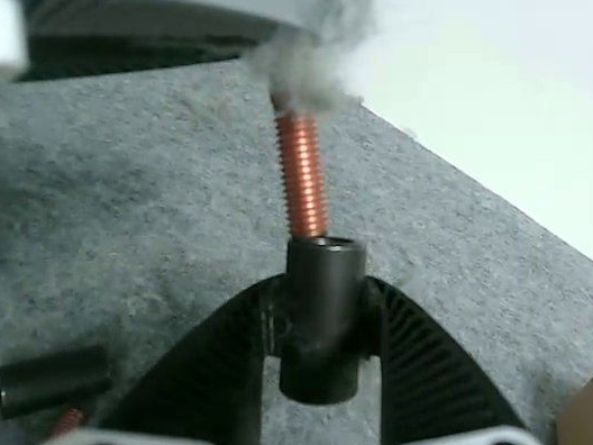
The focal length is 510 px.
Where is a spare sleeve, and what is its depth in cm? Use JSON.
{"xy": [53, 378], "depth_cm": 17.7}
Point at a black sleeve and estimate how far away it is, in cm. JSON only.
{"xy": [321, 279], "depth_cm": 10.9}
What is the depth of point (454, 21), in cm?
43.2
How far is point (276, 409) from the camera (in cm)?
21.4
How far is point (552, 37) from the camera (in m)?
0.399
